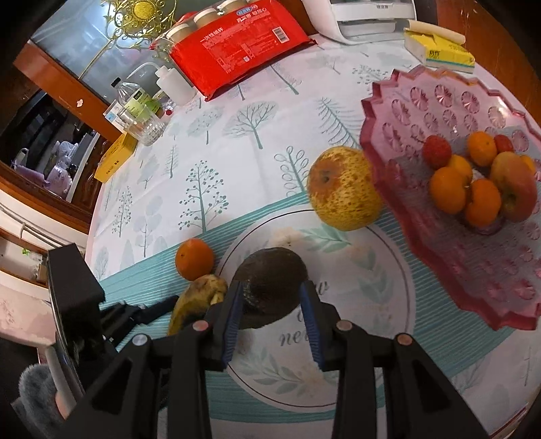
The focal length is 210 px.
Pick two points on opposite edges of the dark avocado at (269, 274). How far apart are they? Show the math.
Actual size ≈ 5.6 cm
Edge pixels: (266, 248), (276, 320)
Apparent size = √((276 - 266)² + (320 - 248)²) = 73 px
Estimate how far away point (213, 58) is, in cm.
29.5
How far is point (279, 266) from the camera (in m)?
0.149
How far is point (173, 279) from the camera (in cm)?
24.1
